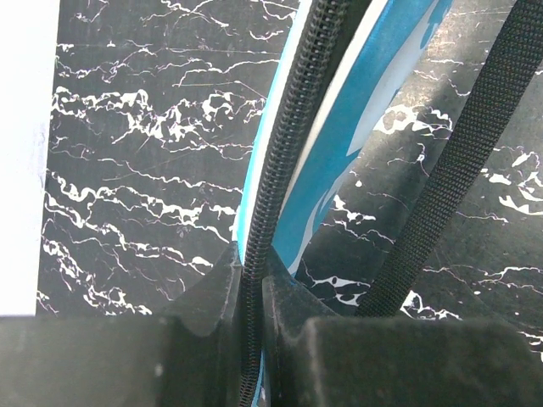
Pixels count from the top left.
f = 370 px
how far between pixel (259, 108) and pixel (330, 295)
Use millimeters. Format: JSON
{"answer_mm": 207}
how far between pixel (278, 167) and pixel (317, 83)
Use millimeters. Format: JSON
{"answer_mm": 22}
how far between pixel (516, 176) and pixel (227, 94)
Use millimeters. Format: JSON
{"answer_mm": 285}
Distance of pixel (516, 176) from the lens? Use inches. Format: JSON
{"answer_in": 11.4}
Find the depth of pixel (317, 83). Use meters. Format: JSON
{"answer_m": 0.085}
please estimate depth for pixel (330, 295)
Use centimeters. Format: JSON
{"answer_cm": 36.5}
